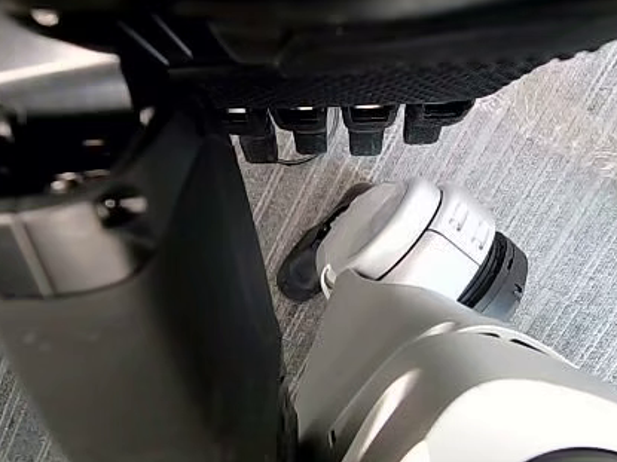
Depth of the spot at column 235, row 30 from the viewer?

5.1 centimetres

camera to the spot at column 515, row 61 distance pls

6.0 centimetres

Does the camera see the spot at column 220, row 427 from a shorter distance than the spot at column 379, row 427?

Yep

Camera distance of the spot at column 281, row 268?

59.7 centimetres

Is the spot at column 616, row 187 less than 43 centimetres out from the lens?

Nope

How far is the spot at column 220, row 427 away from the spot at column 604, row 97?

61.2 centimetres

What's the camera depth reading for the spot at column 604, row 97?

51.9 centimetres

